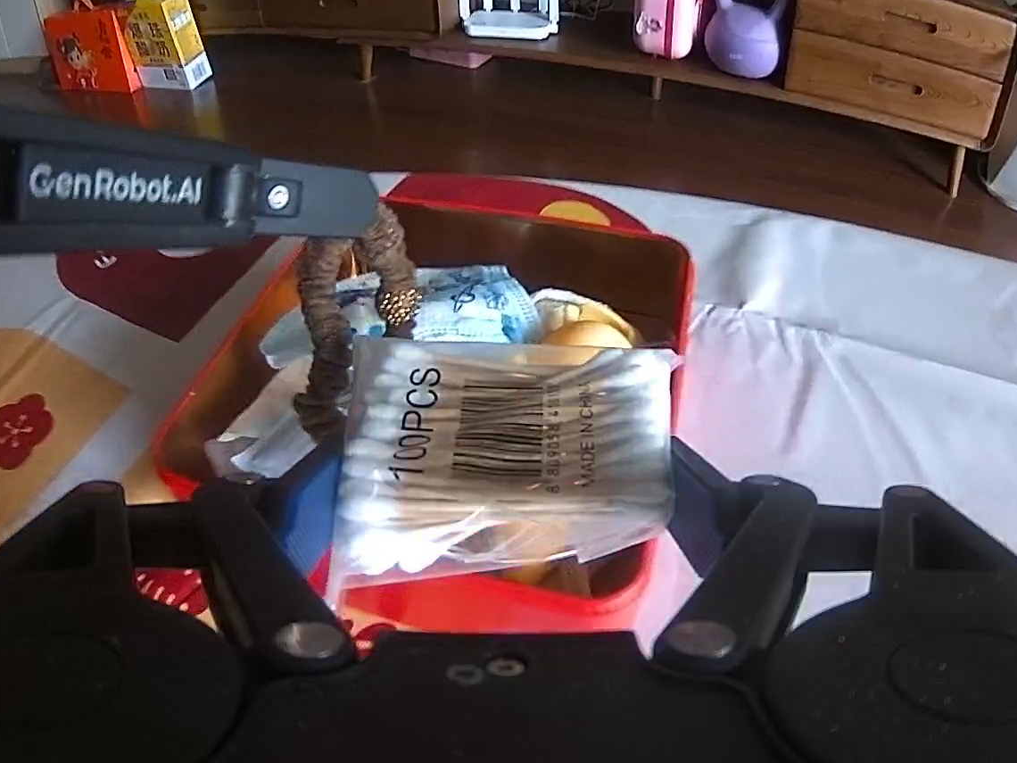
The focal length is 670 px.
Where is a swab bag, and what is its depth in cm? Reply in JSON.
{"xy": [514, 444], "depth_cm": 12.5}
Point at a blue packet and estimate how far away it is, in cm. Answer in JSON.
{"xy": [478, 302], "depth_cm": 25.9}
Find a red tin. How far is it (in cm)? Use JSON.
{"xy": [665, 257], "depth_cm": 29.6}
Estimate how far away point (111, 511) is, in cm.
7.4
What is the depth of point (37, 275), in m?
0.39
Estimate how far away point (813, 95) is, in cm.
128.1
